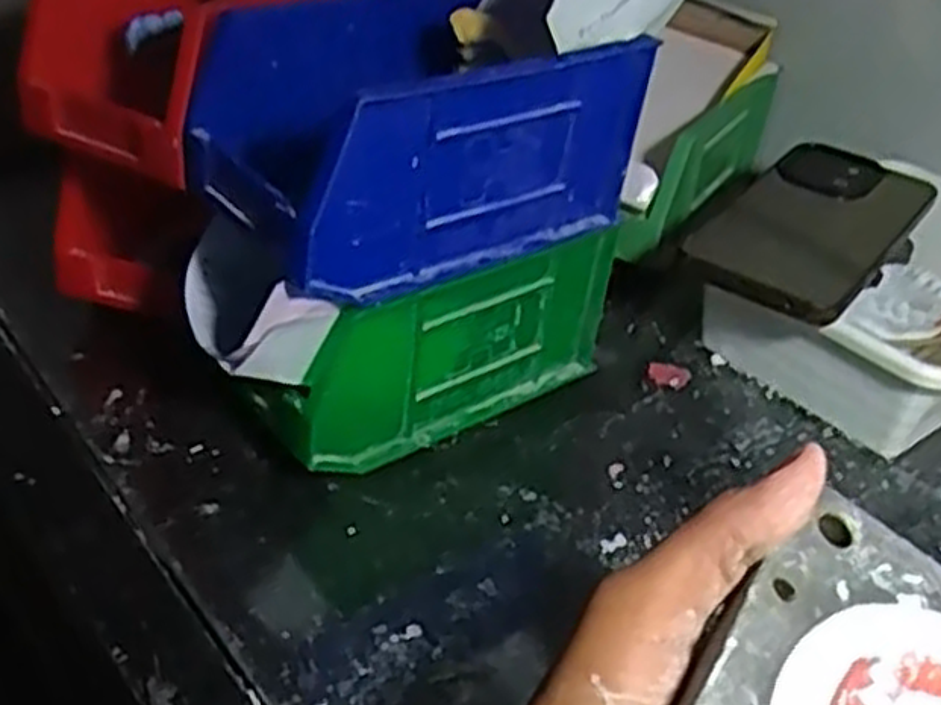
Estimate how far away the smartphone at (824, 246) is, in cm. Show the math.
Edge pixels: (680, 247), (936, 191)
Physical size across the line of sight: about 13.2 cm
Apparent size = sqrt((936 - 680)^2 + (247 - 191)^2) = 262 px
Focal length: about 1060 px
Distance = focal length * physical size / apparent size = 1060 * 13.2 / 262 = 53.4 cm
